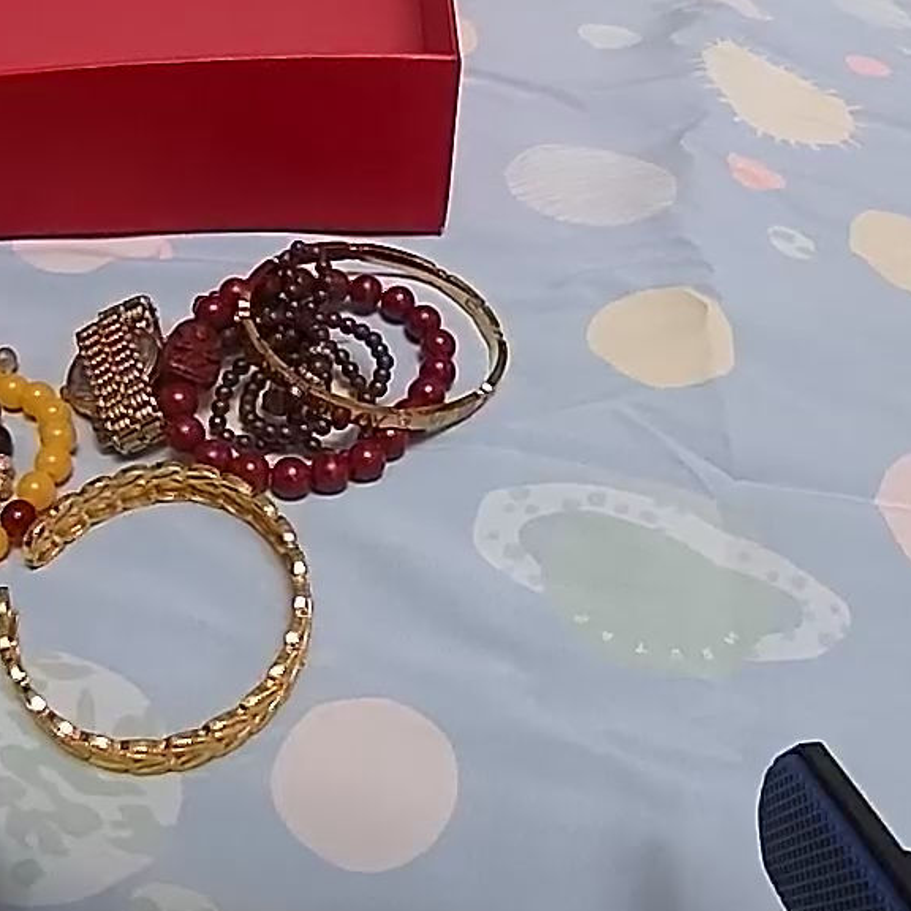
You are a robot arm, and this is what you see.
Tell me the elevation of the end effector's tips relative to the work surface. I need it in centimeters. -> 2.3 cm.
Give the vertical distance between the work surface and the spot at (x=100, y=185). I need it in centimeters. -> 1.6 cm.
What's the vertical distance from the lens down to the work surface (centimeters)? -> 14.6 cm.
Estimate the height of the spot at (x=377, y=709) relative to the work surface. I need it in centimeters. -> 0.0 cm.
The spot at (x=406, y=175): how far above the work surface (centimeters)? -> 1.8 cm.
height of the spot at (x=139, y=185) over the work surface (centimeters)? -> 1.5 cm.
